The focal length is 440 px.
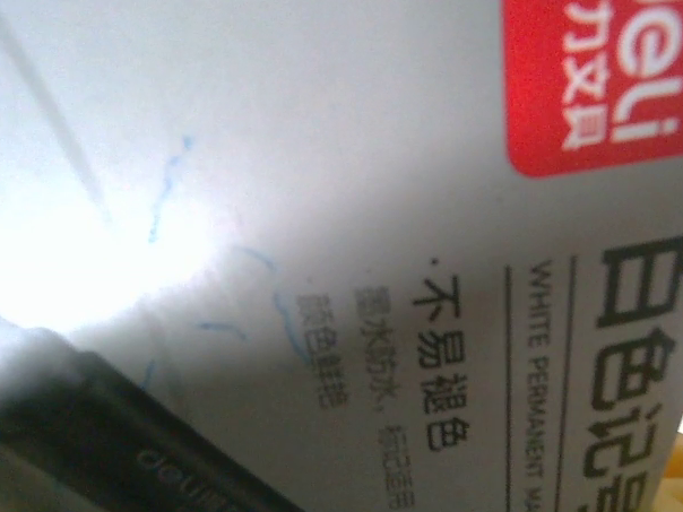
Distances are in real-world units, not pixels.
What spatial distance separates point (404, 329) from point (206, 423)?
0.098 feet

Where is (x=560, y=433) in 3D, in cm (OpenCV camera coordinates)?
(3.0, 2.5, 6.0)

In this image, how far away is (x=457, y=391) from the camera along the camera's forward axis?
0.195 feet

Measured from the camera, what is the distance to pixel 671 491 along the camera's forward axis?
0.057 metres

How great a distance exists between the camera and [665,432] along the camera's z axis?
6.0cm

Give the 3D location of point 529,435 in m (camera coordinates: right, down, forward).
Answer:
(0.026, 0.025, 0.061)

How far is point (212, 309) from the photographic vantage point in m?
0.055

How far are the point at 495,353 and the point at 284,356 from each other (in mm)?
28

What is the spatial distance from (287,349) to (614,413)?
0.149ft

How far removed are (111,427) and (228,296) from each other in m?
0.024

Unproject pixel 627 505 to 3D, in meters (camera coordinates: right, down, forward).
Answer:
(0.037, 0.033, 0.056)

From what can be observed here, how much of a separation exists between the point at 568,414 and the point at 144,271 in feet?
0.192

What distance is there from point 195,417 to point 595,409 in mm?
54

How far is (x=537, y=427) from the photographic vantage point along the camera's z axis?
0.198 feet

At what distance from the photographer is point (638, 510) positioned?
55 millimetres

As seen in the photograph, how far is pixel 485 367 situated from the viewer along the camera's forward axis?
0.191 feet

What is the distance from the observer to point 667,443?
0.199 ft

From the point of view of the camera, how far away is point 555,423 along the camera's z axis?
0.060m
